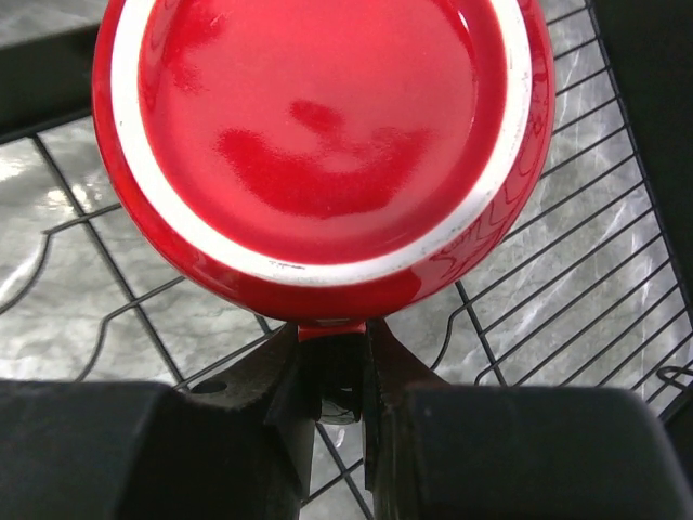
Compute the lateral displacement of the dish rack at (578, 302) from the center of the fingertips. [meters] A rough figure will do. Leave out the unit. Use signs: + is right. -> 0.13
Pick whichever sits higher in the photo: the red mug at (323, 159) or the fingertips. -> the red mug at (323, 159)
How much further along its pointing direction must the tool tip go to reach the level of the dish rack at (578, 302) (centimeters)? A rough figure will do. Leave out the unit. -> 5
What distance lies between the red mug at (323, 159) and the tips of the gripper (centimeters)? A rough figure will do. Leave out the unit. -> 8
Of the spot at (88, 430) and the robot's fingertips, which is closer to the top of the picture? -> the robot's fingertips
